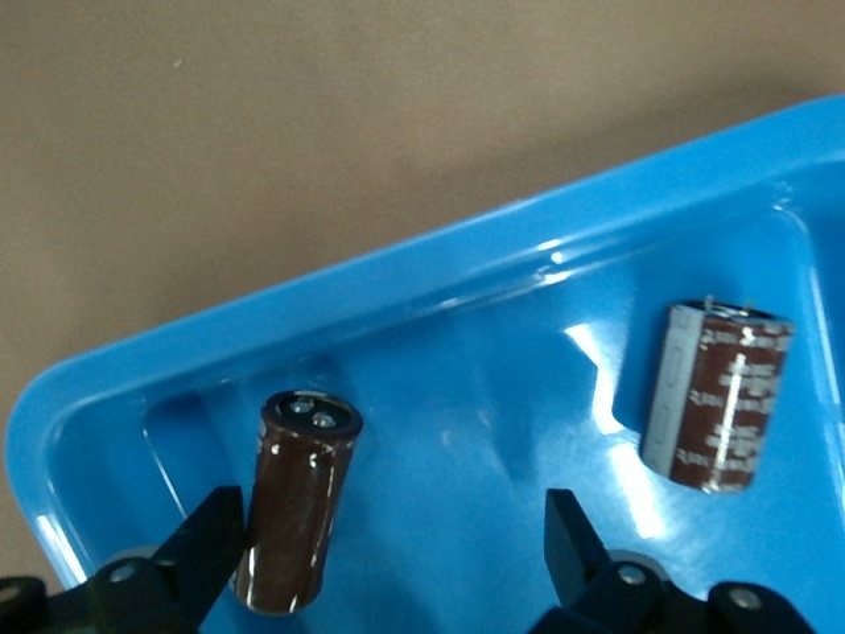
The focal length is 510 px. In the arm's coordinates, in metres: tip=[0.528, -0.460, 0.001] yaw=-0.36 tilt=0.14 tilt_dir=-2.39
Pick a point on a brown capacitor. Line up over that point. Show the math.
Brown capacitor: at (309, 428)
Going straight down, the gripper lands at: (396, 505)
Offset right in the picture ≈ -0.018 m
Offset up in the picture ≈ 0.040 m
Picture right, in the arm's axes = (cos(yaw), sin(yaw)) = (cos(-0.36), sin(-0.36)) = (0.936, -0.352)
Picture up, in the arm's axes = (-sin(yaw), cos(yaw)) = (0.352, 0.936)
Move = offset right × picture right + offset up × picture up = -0.018 × (0.936, -0.352) + 0.040 × (0.352, 0.936) = (-0.003, 0.044) m
Goal = tip + move = (0.528, -0.460) + (-0.003, 0.044) = (0.525, -0.416) m
Distance to move = √((-0.003)² + 0.044²) = 0.044 m
Lined up already (within 0.02 m)? 0.044 ≥ 0.02, so no
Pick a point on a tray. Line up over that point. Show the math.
Tray: at (491, 342)
Going straight down, the gripper lands at: (396, 505)
Offset right in the picture ≈ 0.031 m
Offset up in the picture ≈ 0.056 m
Picture right, in the arm's axes = (cos(yaw), sin(yaw)) = (cos(-0.36), sin(-0.36)) = (0.936, -0.352)
Picture up, in the arm's axes = (-sin(yaw), cos(yaw)) = (0.352, 0.936)
Move = offset right × picture right + offset up × picture up = 0.031 × (0.936, -0.352) + 0.056 × (0.352, 0.936) = (0.049, 0.042) m
Goal = tip + move = (0.528, -0.460) + (0.049, 0.042) = (0.577, -0.418) m
Distance to move = √(0.049² + 0.042²) = 0.065 m
Lined up already (within 0.02 m)? 0.065 ≥ 0.02, so no
